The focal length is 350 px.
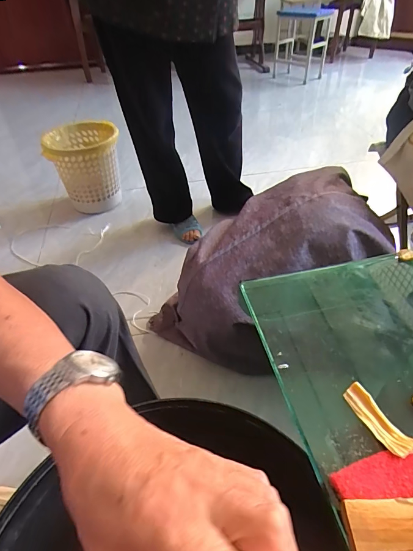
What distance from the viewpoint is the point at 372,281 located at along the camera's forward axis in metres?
0.444

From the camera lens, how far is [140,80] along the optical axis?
0.795 metres

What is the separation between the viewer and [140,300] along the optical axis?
1.009 m

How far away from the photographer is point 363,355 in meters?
0.366

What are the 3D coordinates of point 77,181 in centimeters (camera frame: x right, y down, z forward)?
(-44.6, -32.6, 120.9)

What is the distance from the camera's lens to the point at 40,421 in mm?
225

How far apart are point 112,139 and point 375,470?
3.817 feet

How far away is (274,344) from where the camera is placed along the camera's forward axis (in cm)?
38.4

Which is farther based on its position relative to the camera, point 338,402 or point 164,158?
point 164,158

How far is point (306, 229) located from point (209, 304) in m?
0.236

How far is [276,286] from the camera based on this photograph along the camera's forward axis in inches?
18.12

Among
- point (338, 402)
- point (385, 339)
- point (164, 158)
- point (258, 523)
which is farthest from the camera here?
point (164, 158)

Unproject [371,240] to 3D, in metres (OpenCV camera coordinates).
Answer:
(0.305, -0.065, 0.642)

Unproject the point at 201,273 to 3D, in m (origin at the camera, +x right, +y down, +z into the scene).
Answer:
(-0.009, -0.004, 0.711)

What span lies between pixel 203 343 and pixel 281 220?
31.4 cm

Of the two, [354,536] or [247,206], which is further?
[247,206]

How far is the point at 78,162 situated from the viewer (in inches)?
45.56

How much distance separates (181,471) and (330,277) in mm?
339

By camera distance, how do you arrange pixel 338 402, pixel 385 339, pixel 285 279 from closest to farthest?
pixel 338 402 < pixel 385 339 < pixel 285 279

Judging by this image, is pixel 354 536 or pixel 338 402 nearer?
pixel 354 536

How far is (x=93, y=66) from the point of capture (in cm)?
214.0

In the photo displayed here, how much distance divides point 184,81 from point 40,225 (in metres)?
0.732

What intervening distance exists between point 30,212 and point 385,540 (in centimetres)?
137.2
